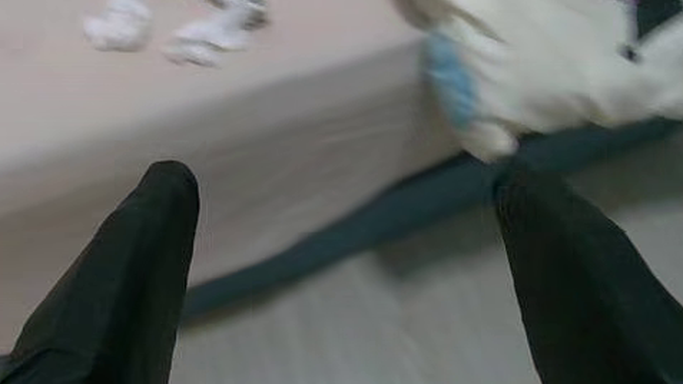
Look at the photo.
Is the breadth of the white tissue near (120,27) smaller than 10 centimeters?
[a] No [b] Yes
b
